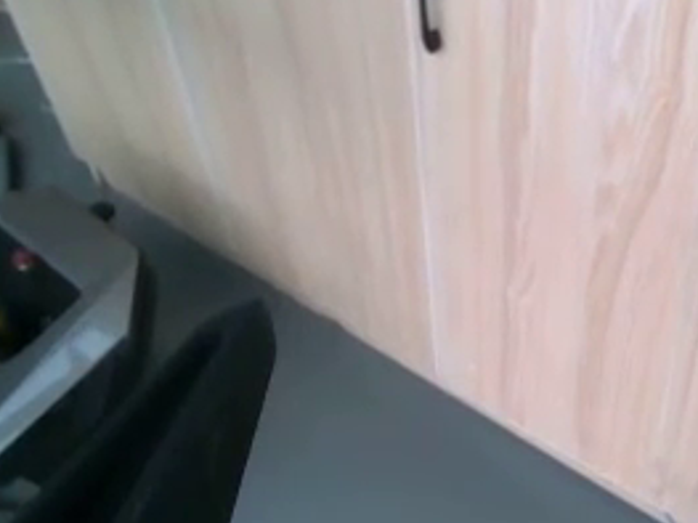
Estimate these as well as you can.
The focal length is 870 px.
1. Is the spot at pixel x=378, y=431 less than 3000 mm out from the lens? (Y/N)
Y
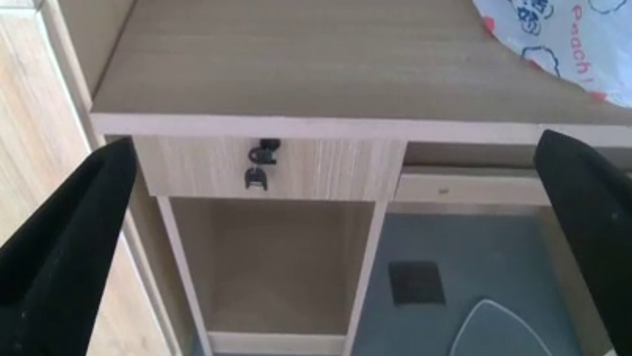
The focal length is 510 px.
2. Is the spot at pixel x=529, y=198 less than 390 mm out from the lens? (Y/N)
N
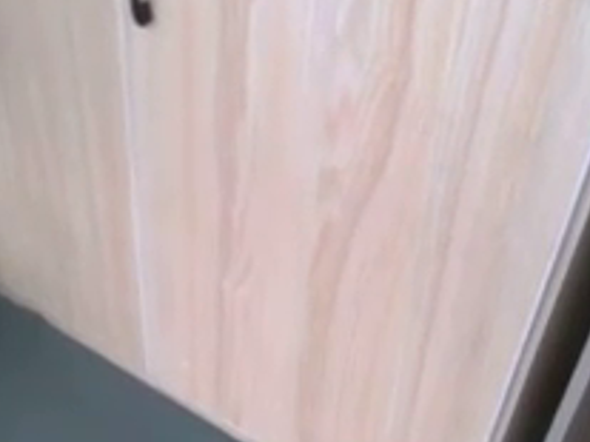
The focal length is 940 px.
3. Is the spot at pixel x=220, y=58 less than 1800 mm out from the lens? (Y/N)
Y
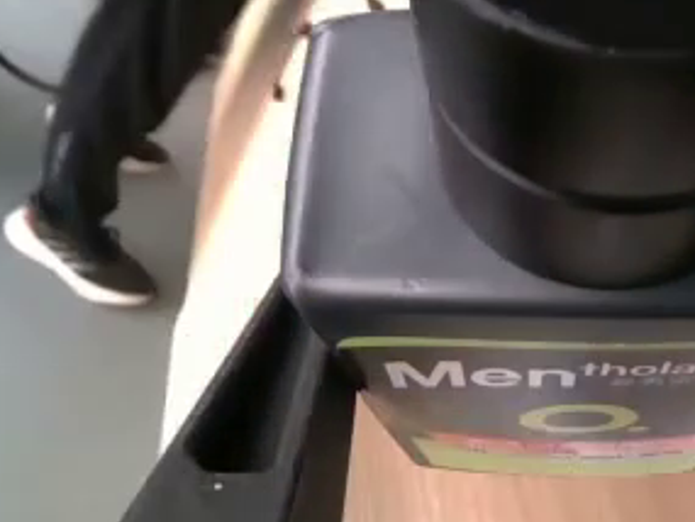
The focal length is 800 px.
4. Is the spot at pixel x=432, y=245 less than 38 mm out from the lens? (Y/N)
N
